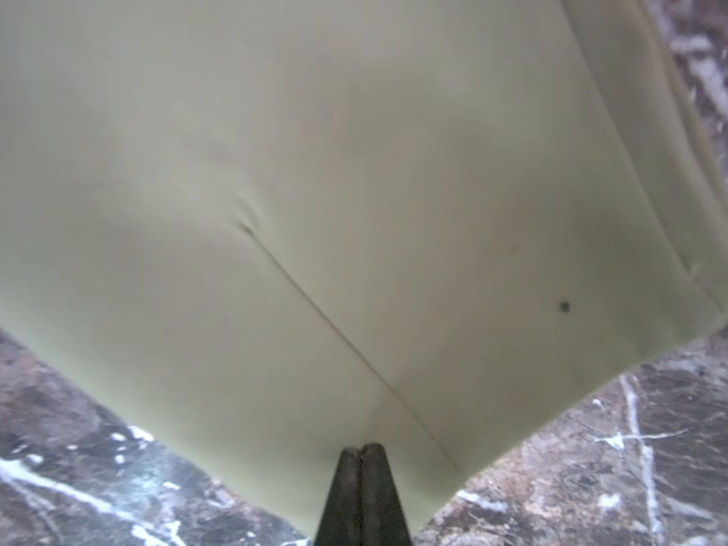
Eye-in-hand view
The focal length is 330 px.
Input: Identify whichever of pixel (602, 523) and pixel (456, 40) lies farther from the camera.
Output: pixel (602, 523)
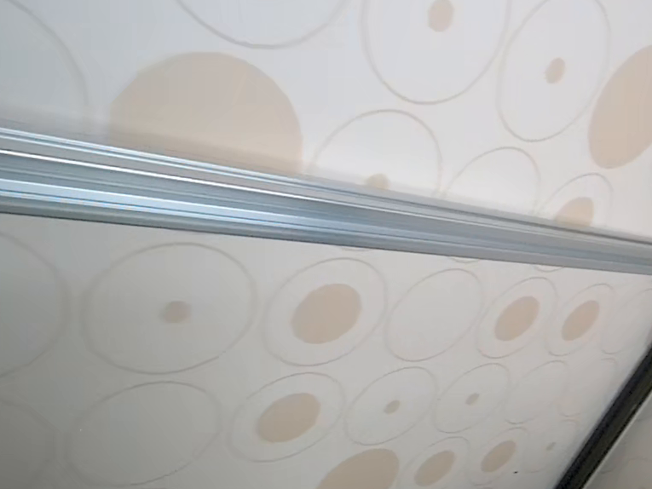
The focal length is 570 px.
Input: Identify whichever of pixel (600, 182) and pixel (425, 116) lies farther from the camera.
Output: pixel (600, 182)
